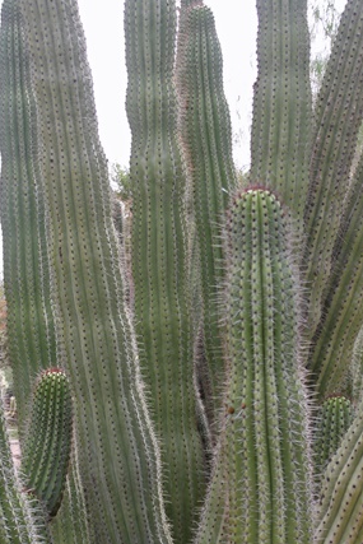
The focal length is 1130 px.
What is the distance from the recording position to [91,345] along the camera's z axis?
3.36m

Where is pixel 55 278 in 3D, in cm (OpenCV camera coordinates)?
(-38, 2, 340)

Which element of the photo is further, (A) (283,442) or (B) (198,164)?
(B) (198,164)

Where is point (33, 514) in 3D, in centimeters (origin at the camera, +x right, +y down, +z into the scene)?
(-37, 61, 283)

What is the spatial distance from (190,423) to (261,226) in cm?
157

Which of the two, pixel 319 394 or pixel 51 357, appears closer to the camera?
pixel 319 394

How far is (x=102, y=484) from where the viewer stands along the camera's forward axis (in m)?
3.44

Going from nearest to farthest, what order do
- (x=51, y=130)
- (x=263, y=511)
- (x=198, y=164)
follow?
(x=263, y=511)
(x=51, y=130)
(x=198, y=164)

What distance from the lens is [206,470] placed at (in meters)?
3.89

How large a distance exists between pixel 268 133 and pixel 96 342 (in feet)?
2.77

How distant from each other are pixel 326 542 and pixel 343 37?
5.76 feet

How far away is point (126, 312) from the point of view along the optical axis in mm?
3439

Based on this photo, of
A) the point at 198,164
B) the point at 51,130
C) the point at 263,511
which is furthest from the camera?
the point at 198,164

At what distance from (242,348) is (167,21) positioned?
6.53 feet

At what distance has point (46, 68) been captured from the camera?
3322 millimetres

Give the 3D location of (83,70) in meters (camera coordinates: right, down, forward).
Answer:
(-0.29, -0.58, 3.34)

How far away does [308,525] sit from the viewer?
7.53 feet

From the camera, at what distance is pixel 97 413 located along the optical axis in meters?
3.42

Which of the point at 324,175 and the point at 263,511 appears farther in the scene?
the point at 324,175

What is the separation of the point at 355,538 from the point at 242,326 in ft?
2.03

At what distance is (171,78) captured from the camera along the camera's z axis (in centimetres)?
401

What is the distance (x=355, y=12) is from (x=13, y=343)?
1.77 meters

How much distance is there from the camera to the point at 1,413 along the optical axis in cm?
266
